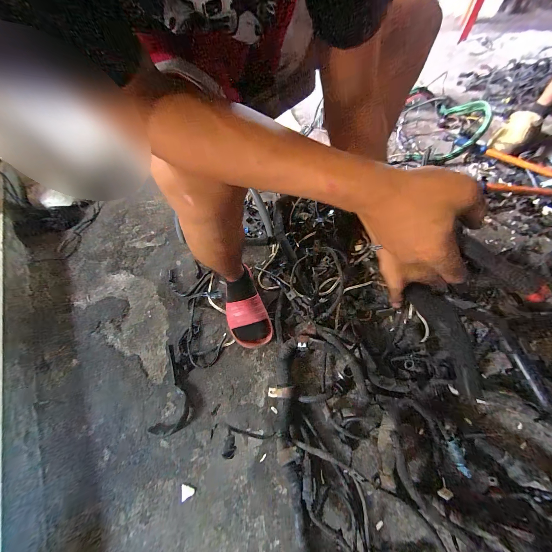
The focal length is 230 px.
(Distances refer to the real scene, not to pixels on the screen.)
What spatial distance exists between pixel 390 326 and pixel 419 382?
0.14m

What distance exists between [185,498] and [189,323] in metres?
0.37

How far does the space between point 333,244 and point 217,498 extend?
0.69m

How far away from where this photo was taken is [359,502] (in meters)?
0.45

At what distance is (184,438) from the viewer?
0.53 meters

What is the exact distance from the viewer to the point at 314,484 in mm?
451

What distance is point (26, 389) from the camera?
560 millimetres

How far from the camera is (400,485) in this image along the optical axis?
0.41 meters

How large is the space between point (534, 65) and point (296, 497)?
2.15 m

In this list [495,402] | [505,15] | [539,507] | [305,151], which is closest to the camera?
[305,151]

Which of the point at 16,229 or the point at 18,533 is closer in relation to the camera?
the point at 18,533

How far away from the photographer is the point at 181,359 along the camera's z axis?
1.999ft

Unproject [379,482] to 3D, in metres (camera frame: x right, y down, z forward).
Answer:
(0.184, 0.366, 0.412)

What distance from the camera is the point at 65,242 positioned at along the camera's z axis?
2.614 feet

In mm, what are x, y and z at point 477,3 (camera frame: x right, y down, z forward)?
(1190, -1613, 1374)

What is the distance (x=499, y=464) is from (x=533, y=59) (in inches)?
77.74

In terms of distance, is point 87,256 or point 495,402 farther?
point 87,256

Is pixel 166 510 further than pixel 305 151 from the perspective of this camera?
Yes

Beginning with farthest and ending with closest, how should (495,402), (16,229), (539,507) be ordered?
(16,229) → (495,402) → (539,507)

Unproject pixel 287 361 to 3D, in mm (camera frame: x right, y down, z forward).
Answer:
(28, 210, 573)

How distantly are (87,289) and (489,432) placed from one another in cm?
111.4

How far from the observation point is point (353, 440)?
51.2 centimetres

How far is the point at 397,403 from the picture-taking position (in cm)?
50.5
